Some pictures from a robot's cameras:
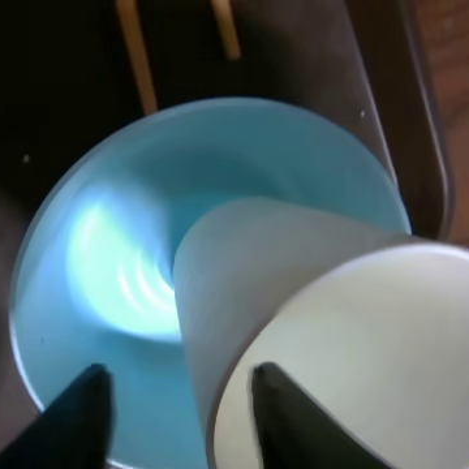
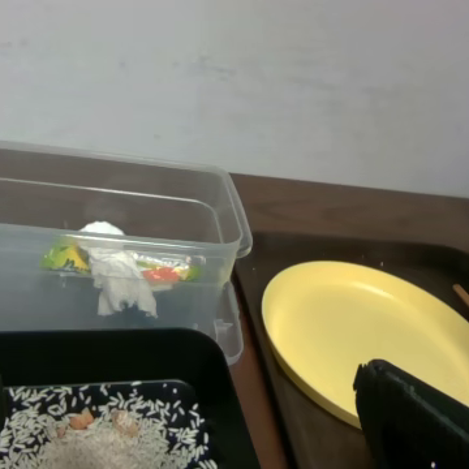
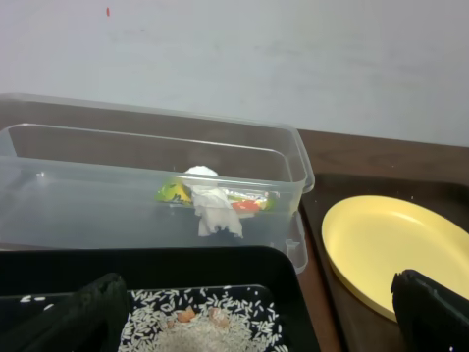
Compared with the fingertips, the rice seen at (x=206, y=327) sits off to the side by 39 millimetres to the left.
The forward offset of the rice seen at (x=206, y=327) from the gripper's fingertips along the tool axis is 98 millimetres.
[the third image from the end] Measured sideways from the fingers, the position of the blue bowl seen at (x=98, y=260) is 27 millimetres to the left.
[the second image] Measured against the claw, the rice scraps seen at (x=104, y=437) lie left.
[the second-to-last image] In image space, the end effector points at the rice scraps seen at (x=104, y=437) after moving down.
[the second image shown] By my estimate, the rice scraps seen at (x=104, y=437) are 244 millimetres from the camera.
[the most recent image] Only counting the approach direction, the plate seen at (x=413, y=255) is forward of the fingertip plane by 204 millimetres.
